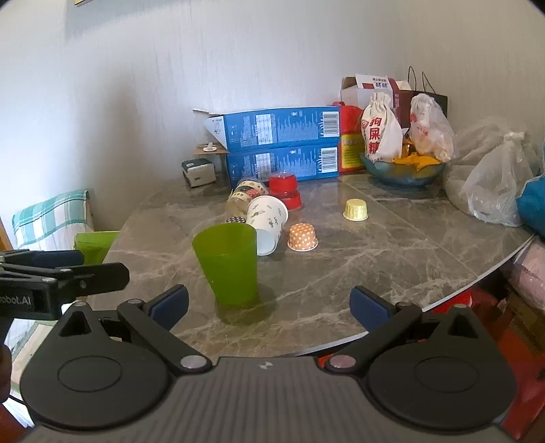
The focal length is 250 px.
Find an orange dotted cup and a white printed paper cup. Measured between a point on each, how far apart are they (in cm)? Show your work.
Orange dotted cup: pixel (303, 240), depth ~ 39.0 cm
White printed paper cup: pixel (267, 213), depth ~ 39.2 cm
Offset across the image ~ 7.0 cm
Depth offset = 39.2 - 39.0 = 0.2 cm
Distance = sqrt(offset across the image**2 + depth offset**2) = sqrt(7.0**2 + 0.2**2) = 7.0 cm
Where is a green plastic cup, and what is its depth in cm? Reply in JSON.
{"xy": [235, 253], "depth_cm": 26.1}
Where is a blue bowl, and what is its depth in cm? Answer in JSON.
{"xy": [388, 172], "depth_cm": 54.9}
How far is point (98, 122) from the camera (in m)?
0.71
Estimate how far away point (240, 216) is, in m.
0.50
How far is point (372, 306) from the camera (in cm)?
10.3
